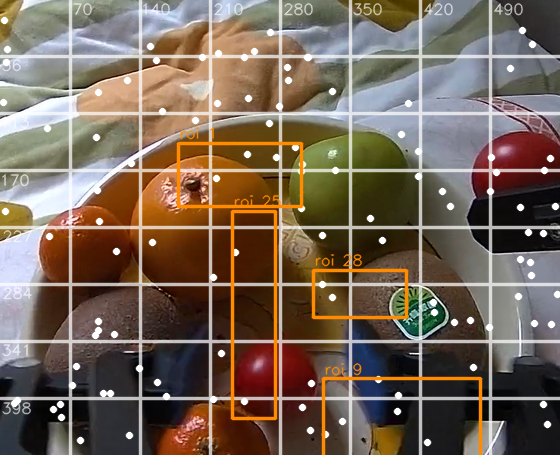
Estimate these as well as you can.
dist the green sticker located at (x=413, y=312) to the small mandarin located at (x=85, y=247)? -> Close to 0.124 m.
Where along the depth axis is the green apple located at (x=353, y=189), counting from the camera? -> Maybe 0.202 m.
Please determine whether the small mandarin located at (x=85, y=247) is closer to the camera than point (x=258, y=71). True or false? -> true
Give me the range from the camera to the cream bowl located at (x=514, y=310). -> That's 0.183 m.
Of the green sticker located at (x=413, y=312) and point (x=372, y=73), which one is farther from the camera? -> That's point (x=372, y=73).
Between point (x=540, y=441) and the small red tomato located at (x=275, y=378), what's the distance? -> 0.116 m
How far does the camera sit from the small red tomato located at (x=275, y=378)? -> Estimated at 0.173 m.
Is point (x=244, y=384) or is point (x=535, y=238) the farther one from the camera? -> Point (x=244, y=384), I'd say.
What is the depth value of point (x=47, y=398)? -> I'd estimate 0.090 m.
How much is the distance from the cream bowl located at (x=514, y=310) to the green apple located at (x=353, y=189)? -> My estimate is 0.081 m.
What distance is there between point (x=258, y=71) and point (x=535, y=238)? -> That's roughly 0.499 m.
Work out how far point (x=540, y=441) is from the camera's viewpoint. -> Around 0.067 m.
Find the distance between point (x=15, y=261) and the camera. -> The depth is 0.249 m.
